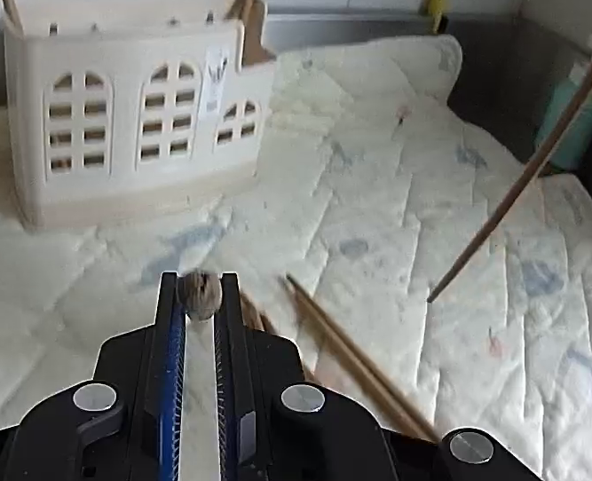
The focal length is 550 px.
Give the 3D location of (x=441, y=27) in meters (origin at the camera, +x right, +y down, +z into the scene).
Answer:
(0.176, -0.237, 0.585)

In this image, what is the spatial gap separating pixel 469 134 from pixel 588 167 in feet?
0.532

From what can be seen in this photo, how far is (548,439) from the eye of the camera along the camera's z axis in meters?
0.299

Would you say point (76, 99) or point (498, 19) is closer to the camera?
point (76, 99)

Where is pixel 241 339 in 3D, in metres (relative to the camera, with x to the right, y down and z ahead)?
(-0.009, 0.018, 0.098)

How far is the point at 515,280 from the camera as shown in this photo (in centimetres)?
41.0

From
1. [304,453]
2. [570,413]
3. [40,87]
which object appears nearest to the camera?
[304,453]

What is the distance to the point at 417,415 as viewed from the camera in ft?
0.963

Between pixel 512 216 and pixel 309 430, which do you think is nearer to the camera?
pixel 309 430

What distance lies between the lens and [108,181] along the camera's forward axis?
0.351 metres

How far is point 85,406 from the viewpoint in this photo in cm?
7.3

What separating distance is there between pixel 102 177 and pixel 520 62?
60.0 cm

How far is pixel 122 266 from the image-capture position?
0.341 meters

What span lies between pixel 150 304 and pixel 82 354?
5.5 cm

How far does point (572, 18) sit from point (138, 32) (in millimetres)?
595

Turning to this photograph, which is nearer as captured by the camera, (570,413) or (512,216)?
(570,413)

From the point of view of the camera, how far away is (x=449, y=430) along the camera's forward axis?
0.296 meters

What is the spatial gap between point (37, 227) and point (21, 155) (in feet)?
0.186

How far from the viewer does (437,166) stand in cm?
53.0

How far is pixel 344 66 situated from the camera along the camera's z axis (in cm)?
51.6

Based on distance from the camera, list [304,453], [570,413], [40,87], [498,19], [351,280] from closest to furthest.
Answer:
[304,453], [40,87], [570,413], [351,280], [498,19]

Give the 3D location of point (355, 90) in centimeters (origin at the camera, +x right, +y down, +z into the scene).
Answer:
(6.3, -15.0, 54.4)

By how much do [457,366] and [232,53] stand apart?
25.2 cm
